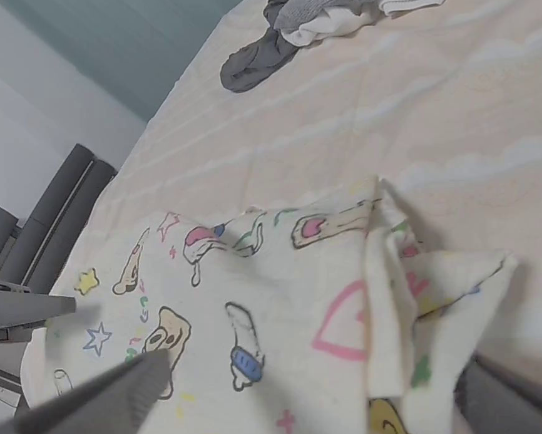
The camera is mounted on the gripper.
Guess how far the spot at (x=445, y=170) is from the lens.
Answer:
I'd say 5.9 inches.
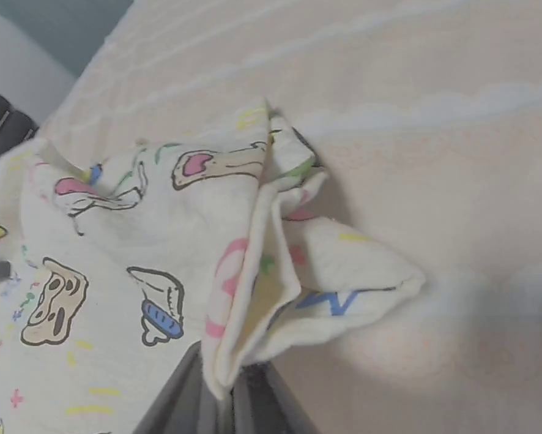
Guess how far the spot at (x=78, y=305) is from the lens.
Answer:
I'd say 4.4 inches.
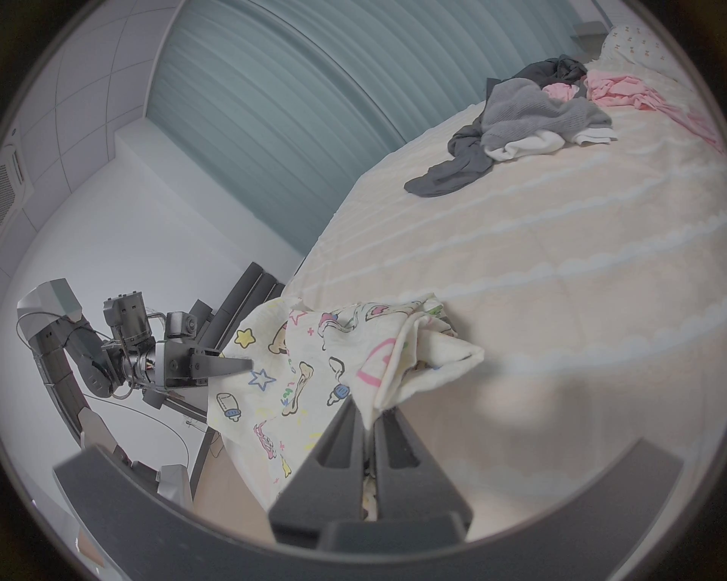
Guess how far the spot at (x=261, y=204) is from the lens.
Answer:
I'd say 72.2 inches.
